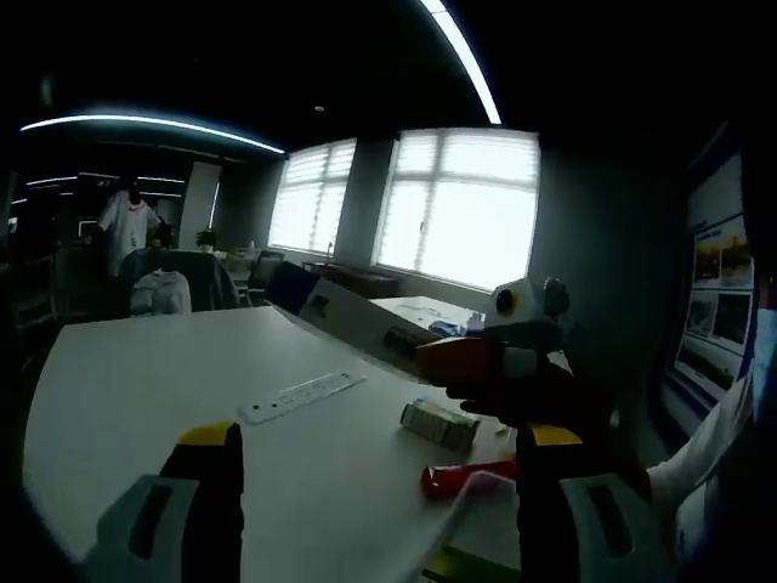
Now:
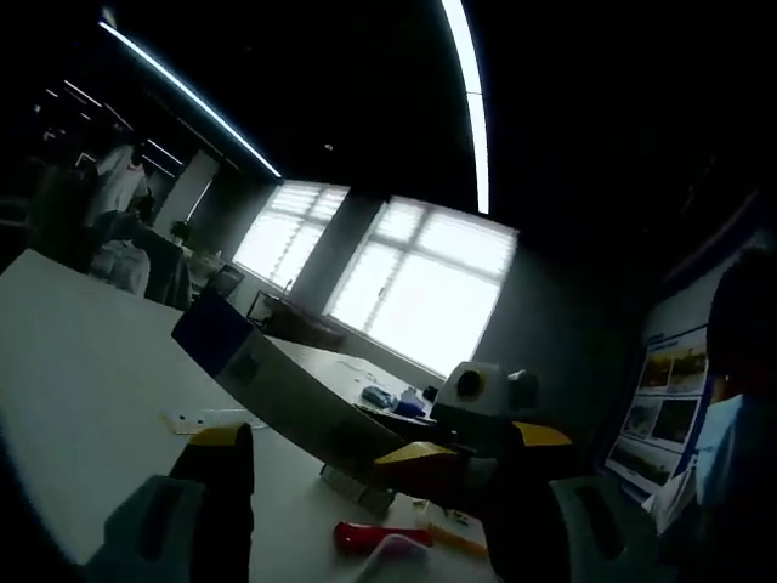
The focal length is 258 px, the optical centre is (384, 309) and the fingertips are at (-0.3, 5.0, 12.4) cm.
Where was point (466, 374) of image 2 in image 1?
[501, 294]
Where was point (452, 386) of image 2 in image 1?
[493, 306]
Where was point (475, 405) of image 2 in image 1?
[511, 317]
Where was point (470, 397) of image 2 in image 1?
[507, 312]
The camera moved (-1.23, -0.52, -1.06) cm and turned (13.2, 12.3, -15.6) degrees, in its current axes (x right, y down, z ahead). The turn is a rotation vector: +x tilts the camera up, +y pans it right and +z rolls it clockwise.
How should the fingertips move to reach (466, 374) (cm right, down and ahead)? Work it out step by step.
Match in image 1: (501, 294)
Lens distortion: too large to triangulate
Estimated depth ≈ 21.1 cm
Right of the camera ≈ 7.2 cm
Down from the camera ≈ 5.6 cm
From the fingertips = (right, down, depth) − fingertips = (7.2, 5.6, 21.1) − (-0.3, 5.0, 12.4) = (7.5, 0.6, 8.7) cm
If I closed now, would that point be between the fingertips? no
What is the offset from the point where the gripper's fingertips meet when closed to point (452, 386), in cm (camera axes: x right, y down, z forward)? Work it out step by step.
Match in image 1: (493, 306)
Lens distortion: too large to triangulate
Estimated depth ≈ 21.8 cm
Right of the camera ≈ 6.1 cm
Down from the camera ≈ 6.9 cm
From the fingertips = (right, down, depth) − fingertips = (6.1, 6.9, 21.8) − (-0.3, 5.0, 12.4) = (6.4, 1.9, 9.4) cm
If I closed now, would that point be between the fingertips? no
